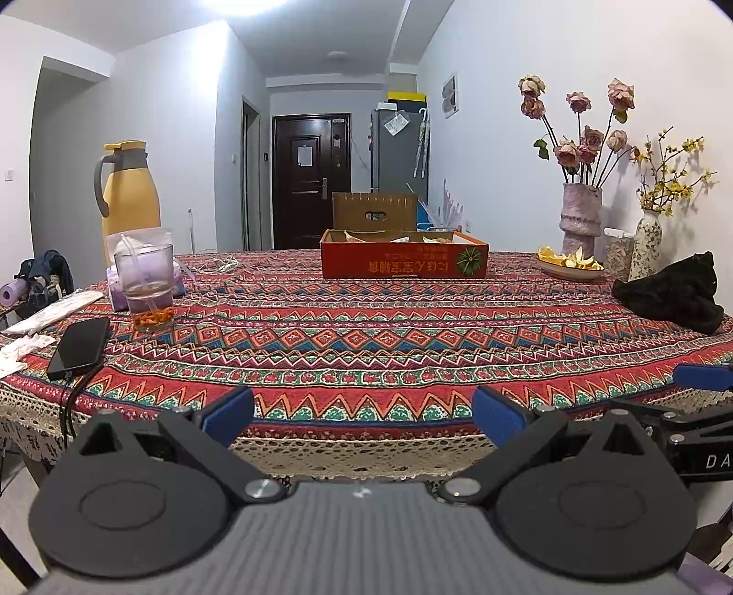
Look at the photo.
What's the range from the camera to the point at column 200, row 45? Close to 7.1 ft.
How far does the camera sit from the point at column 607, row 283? Maybe 2.1 ft.
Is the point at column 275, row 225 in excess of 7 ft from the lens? yes
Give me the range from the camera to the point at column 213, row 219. The camera is 8.9 ft from the point at column 213, row 219.
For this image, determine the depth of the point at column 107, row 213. Depth: 1.7 ft.
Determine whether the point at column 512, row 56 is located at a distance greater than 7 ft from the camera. no
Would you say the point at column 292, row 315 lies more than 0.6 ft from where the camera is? yes
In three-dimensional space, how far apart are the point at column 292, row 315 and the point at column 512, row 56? It's about 5.4 ft.
